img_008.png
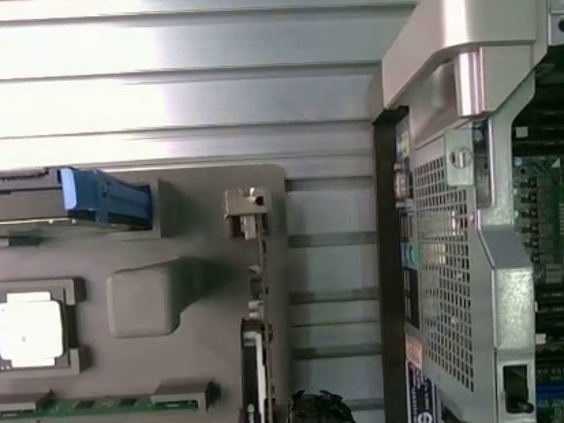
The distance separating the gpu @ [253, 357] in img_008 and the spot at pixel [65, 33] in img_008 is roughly 26 cm.
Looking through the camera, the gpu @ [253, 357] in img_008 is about 29 cm away.
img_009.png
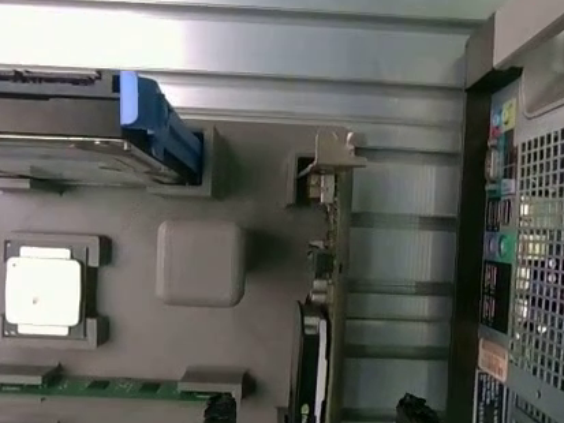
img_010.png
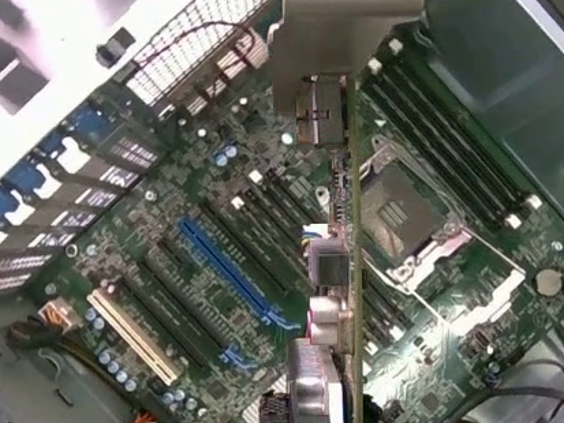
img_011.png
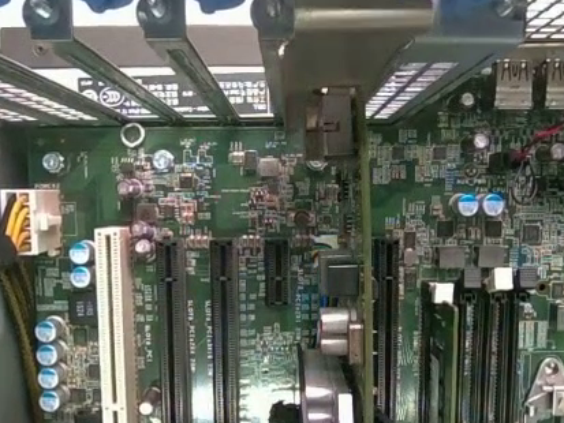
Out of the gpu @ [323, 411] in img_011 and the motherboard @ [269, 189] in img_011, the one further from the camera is the motherboard.
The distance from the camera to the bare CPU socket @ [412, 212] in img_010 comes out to 39 cm.
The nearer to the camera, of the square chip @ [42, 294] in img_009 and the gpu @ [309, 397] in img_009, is the gpu.
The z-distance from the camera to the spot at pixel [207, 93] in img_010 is 38 cm.
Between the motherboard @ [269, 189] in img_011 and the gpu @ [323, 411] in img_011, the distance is 10 cm.
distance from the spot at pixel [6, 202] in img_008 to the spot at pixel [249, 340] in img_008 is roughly 14 cm
